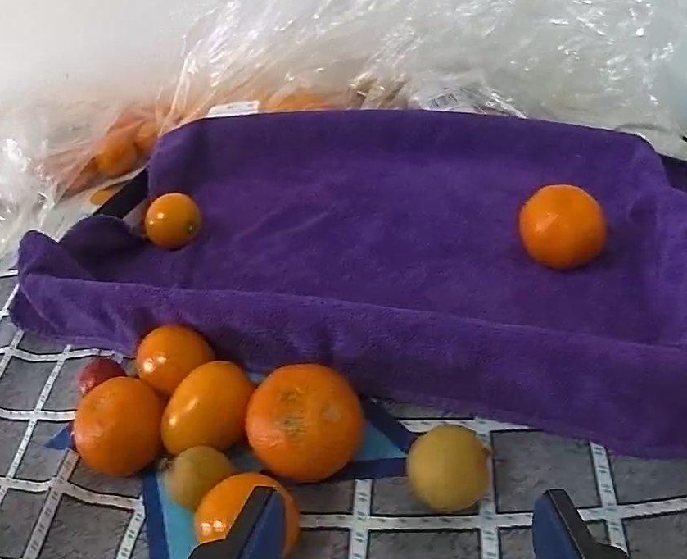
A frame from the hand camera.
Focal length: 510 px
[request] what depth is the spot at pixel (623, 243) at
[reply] Somewhere near 240 mm.
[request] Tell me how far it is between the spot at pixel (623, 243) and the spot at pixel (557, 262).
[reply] I'd say 53 mm.
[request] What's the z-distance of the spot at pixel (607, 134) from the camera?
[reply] The depth is 285 mm.
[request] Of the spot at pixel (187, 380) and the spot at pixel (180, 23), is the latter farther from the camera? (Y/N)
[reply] Y
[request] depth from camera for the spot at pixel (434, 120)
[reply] The spot at pixel (434, 120) sits about 327 mm away.
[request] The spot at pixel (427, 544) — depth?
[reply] Roughly 141 mm.
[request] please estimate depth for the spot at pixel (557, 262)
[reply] Close to 222 mm.
